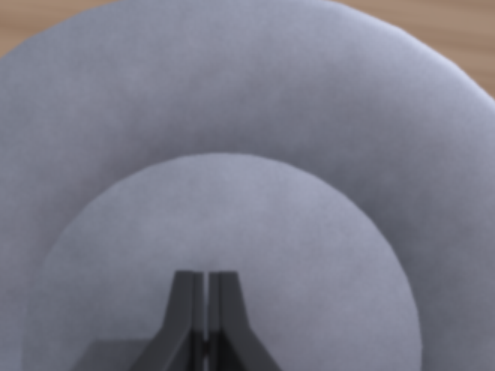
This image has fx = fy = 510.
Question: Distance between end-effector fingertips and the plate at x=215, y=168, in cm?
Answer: 3.8 cm

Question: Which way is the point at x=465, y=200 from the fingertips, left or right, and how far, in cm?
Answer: 6.9 cm right

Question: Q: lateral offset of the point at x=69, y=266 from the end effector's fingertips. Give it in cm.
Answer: 3.8 cm left

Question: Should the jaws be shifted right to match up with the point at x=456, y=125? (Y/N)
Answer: Y

